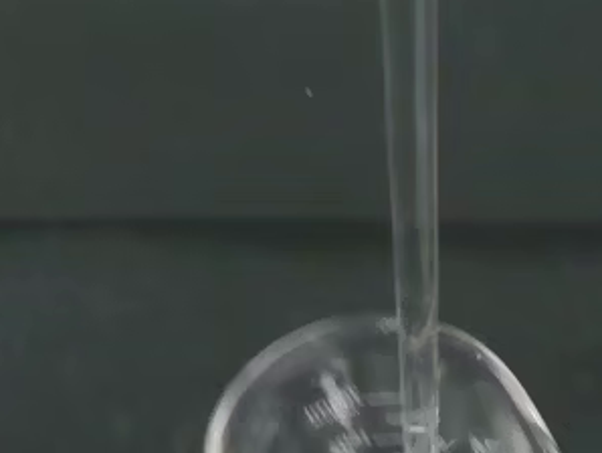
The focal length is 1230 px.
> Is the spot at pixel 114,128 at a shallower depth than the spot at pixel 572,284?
nope
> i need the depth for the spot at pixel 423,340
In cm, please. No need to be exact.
27 centimetres
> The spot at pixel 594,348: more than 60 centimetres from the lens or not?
nope
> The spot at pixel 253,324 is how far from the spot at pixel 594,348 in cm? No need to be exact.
11 centimetres
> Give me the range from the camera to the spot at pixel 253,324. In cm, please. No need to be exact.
40 centimetres
